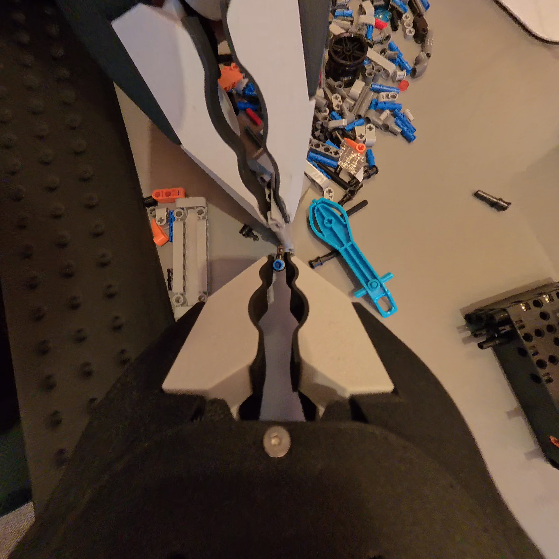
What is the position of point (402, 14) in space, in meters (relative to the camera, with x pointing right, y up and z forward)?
(0.109, 0.236, 0.209)

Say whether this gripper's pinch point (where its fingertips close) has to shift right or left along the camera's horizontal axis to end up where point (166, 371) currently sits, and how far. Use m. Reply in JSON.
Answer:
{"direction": "left", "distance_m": 0.033}

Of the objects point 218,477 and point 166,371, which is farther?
point 166,371

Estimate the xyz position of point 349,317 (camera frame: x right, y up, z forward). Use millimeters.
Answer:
(26, -14, 87)

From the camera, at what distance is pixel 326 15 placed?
0.08 meters

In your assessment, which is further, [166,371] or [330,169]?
[330,169]

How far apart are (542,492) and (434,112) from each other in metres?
0.28

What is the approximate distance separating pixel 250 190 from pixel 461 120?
20.0cm

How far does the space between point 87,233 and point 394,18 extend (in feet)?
1.01

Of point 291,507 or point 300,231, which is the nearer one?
point 291,507

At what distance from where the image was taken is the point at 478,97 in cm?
19.8

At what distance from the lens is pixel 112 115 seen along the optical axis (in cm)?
18.6

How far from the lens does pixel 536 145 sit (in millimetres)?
191

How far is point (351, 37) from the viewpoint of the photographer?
0.612 feet

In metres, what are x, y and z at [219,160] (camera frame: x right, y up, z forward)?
(-0.029, 0.057, 0.113)

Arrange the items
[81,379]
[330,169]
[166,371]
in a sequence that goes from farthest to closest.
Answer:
1. [330,169]
2. [81,379]
3. [166,371]

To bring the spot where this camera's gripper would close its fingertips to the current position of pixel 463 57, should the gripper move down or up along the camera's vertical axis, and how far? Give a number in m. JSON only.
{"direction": "up", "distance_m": 0.180}

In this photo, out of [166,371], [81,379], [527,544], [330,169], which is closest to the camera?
[527,544]

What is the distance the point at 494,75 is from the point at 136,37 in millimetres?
279

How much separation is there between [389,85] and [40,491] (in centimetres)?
37.4

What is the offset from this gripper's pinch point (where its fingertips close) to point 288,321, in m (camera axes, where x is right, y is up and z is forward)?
(0.006, -0.045, 0.016)

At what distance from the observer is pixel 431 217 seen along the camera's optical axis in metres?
0.18

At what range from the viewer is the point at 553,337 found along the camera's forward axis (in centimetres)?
14.1

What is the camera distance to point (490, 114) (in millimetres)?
196

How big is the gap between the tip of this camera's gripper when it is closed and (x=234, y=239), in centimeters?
4.6

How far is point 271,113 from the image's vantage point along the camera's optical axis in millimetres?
99

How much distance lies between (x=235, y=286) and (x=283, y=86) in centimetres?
8.3
